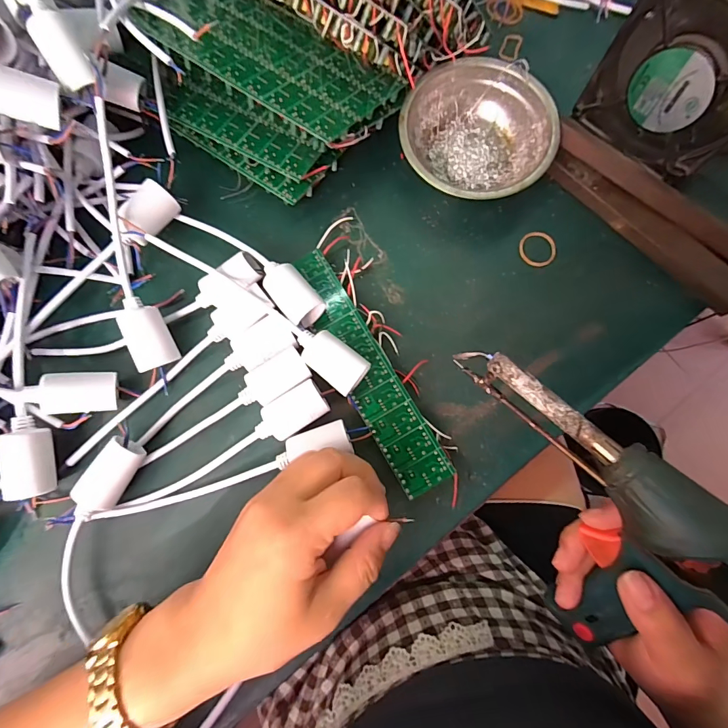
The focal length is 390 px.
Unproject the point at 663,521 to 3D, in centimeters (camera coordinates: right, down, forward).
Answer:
(14.4, 7.6, 18.5)

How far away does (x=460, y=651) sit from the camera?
0.30 m

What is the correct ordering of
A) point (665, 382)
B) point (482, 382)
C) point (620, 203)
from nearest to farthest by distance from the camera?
point (482, 382), point (620, 203), point (665, 382)

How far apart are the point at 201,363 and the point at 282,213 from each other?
5.89 inches

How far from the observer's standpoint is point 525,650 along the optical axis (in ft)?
1.00

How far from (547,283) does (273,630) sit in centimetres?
31.7

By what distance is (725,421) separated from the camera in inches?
42.78

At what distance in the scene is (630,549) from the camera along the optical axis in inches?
8.18

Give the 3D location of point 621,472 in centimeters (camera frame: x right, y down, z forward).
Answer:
(13.2, 5.6, 19.8)

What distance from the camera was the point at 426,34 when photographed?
1.064 feet

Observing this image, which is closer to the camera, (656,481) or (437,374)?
(656,481)

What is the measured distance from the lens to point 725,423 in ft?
3.57

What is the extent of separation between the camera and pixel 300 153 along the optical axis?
12.37 inches

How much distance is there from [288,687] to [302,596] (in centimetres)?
27.4

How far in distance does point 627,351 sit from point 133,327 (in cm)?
38.4

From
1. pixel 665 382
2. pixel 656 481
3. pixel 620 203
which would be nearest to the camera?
pixel 656 481

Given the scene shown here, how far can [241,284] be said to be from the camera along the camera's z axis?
0.29 meters

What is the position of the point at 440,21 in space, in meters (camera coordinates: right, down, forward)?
(0.060, -0.271, 0.305)

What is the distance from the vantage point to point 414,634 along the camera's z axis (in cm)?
31.6

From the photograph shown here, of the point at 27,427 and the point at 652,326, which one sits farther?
the point at 652,326

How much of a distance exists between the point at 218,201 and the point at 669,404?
1.30 meters

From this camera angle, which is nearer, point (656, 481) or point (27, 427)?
point (656, 481)

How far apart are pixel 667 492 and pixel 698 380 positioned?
1198 mm
